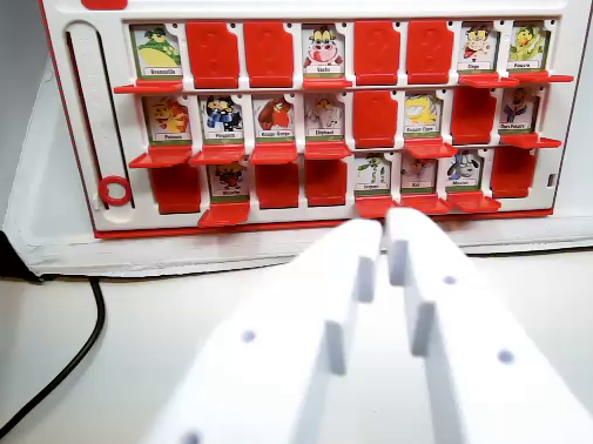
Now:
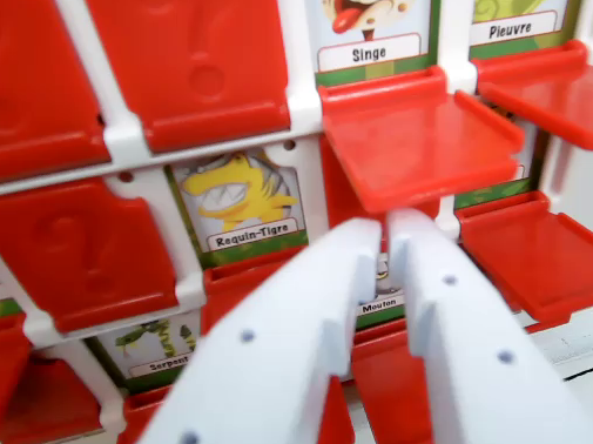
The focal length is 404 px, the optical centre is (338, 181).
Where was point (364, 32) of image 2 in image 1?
[472, 59]
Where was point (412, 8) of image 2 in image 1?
[488, 53]
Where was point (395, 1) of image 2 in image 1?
[483, 51]
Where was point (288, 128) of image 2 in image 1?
[446, 82]
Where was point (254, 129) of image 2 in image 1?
[437, 81]
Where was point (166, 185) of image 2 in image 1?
[403, 98]
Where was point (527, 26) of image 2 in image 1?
[528, 64]
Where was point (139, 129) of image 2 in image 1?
[407, 75]
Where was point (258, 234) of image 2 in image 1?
[421, 129]
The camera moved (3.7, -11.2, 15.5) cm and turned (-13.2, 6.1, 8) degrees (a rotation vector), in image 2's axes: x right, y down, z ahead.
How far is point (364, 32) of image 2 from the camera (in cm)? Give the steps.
Match in image 1: (472, 59)
Lens distortion: small
With the camera's turn undone = (472, 59) rotated by (13.2, -6.1, -8) degrees = (411, -63)
Shift in y = -63 − 32 = -95 px
Pixels from centre = -63 − 181 = -244 px
Depth = (focal length × move down − pixels from centre × move ahead) / shift = (404 × (-11.2) − (-244) × 15.5) / (-95) = (-4524.8 − (-3782)) / (-95) = -742.8 / (-95) = 7.8 cm
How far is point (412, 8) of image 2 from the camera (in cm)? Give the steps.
Match in image 1: (488, 53)
Lens distortion: small
With the camera's turn undone = (488, 53) rotated by (13.2, -6.1, -8) degrees = (427, -72)
Shift in y = -72 − 8 = -80 px
Pixels from centre = -72 − 181 = -253 px
Depth = (focal length × move down − pixels from centre × move ahead) / shift = (404 × (-11.2) − (-253) × 15.5) / (-80) = (-4524.8 − (-3921.5)) / (-80) = -603.3 / (-80) = 7.5 cm
